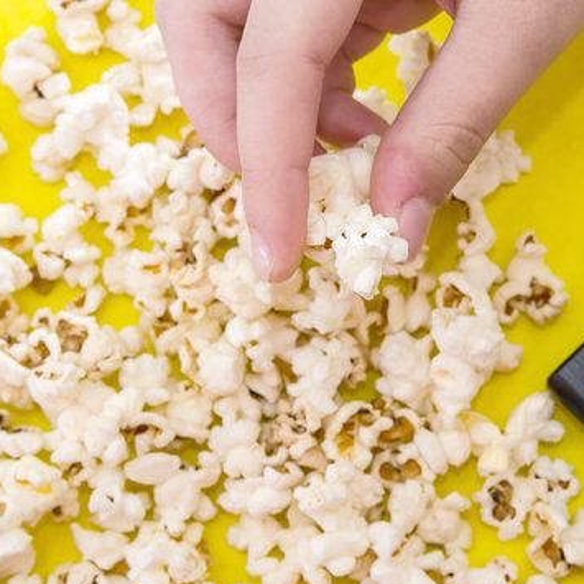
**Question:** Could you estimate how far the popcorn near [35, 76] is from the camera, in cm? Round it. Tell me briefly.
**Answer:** The popcorn near [35, 76] is at a depth of 37 cm.

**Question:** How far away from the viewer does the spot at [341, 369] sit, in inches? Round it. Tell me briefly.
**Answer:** From the viewpoint of this photo, the spot at [341, 369] is 14 in away.

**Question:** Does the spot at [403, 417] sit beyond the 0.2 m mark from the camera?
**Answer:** yes

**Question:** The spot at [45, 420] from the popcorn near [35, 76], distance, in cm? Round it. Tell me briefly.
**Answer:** The 3D distance between the spot at [45, 420] and the popcorn near [35, 76] comes to 8 cm.

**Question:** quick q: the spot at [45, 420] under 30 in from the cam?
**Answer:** yes

